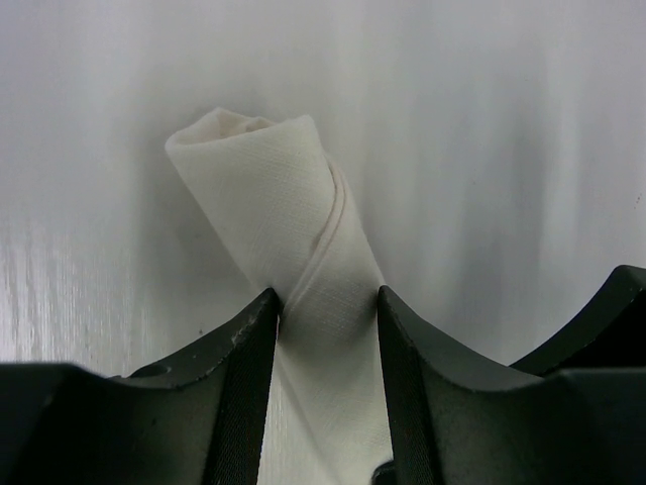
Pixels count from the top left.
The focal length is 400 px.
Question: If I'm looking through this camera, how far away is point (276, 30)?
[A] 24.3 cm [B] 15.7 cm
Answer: B

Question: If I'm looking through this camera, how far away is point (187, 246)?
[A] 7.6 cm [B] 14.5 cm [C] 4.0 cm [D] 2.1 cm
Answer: B

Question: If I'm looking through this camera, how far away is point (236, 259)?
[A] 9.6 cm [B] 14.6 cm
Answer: B

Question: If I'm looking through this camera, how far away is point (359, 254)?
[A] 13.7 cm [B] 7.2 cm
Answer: A

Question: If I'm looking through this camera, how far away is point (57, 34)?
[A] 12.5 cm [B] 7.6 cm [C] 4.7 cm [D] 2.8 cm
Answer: A

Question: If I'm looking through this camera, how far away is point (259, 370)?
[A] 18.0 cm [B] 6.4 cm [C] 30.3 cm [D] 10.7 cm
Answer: D

